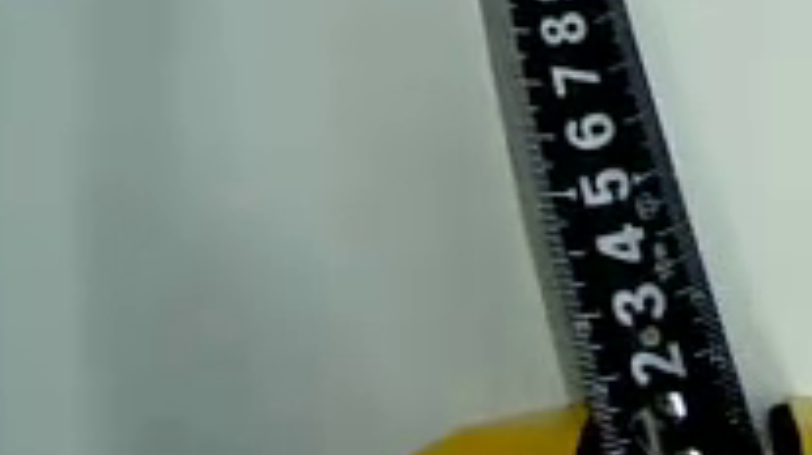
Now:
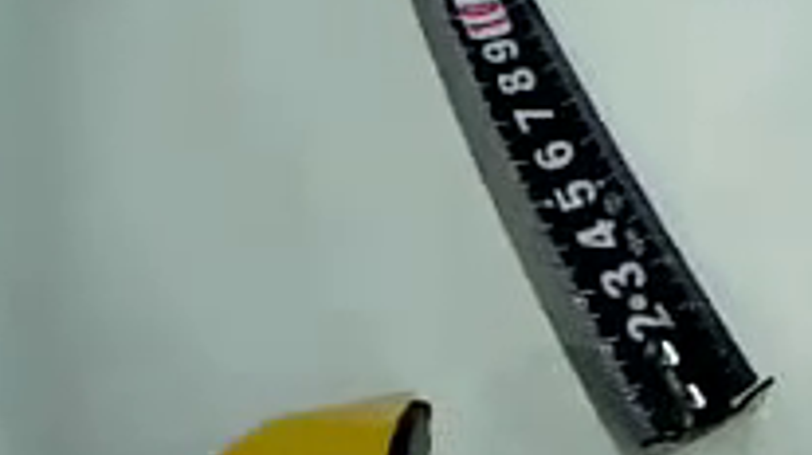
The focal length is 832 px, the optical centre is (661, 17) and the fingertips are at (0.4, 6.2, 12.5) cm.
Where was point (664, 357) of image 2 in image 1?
[667, 410]
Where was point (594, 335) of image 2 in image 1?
[590, 367]
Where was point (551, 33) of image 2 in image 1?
out of view
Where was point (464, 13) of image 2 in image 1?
out of view
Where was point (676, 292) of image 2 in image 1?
[697, 334]
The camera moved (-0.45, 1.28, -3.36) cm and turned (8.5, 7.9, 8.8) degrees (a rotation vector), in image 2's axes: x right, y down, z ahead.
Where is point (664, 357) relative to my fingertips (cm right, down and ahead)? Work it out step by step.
Match in image 1: (667, 410)
Lens distortion: significant, but it mostly cancels in the depth
With the camera's turn undone = (667, 410) rotated by (-8.5, -7.9, -8.8) degrees = (623, 578)
Parallax in y = 578 - 357 = 221 px
Pixels from centre = 578 - 17 = 561 px
Depth = (focal length * move down - pixels from centre * move ahead) / parallax = (832 * 1.28 - 561 * (-3.36)) / 221 = (1064.96 - (-1884.96)) / 221 = 2949.92 / 221 = 13.3 cm
Right of the camera: about 0.0 cm
Down from the camera: about 5.8 cm
Offset = (right, down, depth) - fingertips = (0.0, 5.8, 13.3) - (0.4, 6.2, 12.5) = (-0.4, -0.4, 0.8) cm
Between the fingers? maybe
